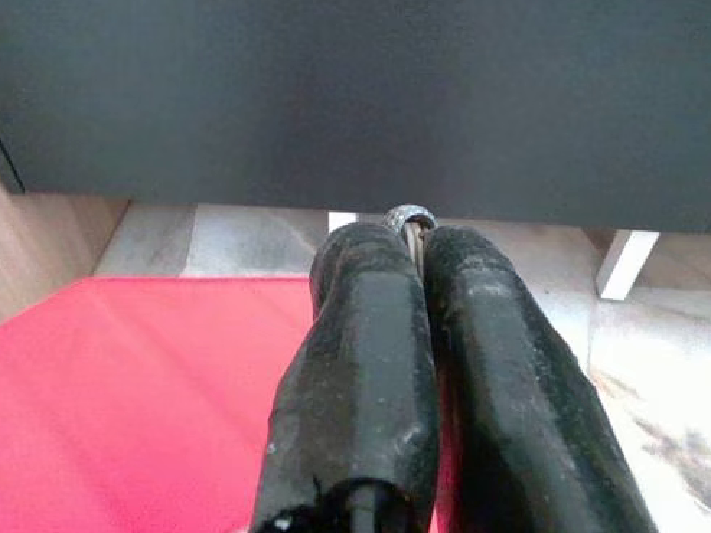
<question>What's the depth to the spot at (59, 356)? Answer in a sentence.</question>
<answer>That's 259 mm.</answer>
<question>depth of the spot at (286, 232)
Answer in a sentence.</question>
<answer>It's about 961 mm away.</answer>
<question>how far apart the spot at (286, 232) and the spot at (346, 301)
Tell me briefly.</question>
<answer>906 mm</answer>
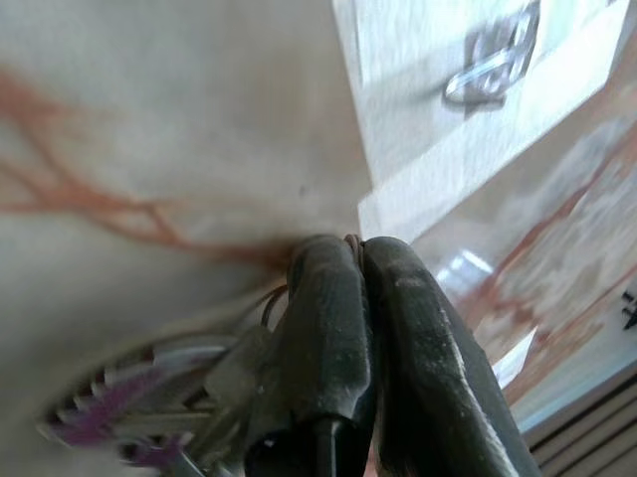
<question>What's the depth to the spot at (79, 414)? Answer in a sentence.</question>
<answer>That's 99 mm.</answer>
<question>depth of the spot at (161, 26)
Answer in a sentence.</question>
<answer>It's about 64 mm away.</answer>
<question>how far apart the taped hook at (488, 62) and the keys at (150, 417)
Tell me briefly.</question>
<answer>129 mm</answer>
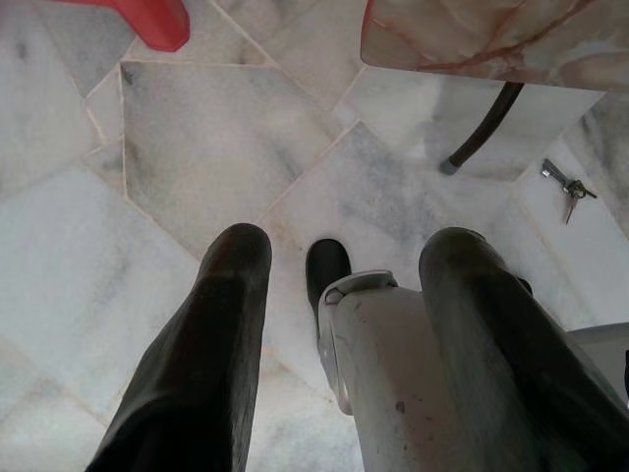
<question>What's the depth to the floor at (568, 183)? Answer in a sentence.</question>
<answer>That's 667 mm.</answer>
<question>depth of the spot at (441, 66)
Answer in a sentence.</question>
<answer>It's about 362 mm away.</answer>
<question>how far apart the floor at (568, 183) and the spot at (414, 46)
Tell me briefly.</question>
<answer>483 mm</answer>
